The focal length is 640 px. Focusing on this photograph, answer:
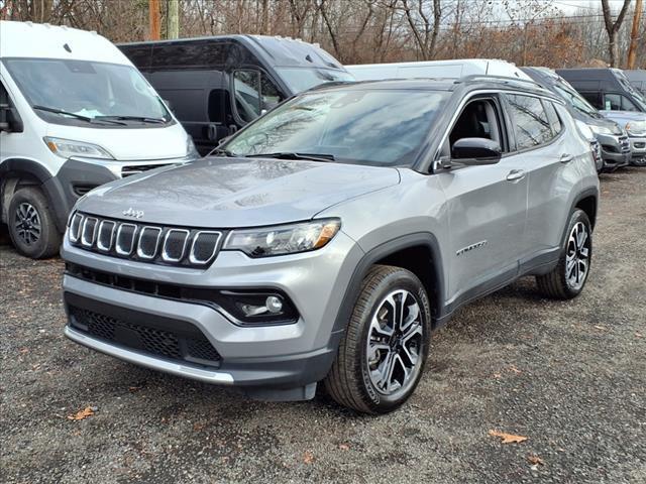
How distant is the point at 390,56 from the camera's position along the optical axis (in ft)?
86.2

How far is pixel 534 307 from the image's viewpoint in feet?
16.9

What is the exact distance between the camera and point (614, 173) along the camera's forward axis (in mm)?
14711

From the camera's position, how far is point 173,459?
9.55 feet

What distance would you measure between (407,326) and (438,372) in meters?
0.65

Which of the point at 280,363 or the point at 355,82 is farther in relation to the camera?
the point at 355,82

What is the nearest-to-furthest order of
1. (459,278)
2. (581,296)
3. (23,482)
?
(23,482) < (459,278) < (581,296)

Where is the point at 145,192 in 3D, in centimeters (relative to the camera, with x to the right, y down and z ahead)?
(-90, -25, 326)

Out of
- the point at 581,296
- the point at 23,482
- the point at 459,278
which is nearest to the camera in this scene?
the point at 23,482

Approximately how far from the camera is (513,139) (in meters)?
4.46

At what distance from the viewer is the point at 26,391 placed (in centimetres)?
355

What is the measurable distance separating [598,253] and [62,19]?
56.4ft

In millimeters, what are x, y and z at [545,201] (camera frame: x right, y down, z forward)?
(1609, -295, 4637)

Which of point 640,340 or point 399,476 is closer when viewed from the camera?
point 399,476

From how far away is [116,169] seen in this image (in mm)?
6199

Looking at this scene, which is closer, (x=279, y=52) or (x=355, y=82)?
(x=355, y=82)

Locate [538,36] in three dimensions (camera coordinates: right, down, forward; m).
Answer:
(9.06, -8.63, 26.97)

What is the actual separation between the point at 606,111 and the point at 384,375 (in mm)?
14439

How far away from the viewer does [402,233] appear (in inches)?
127

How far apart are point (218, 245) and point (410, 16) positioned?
23.4m

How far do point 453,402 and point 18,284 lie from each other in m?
3.99

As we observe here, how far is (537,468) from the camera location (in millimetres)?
2883

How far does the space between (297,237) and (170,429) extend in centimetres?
120
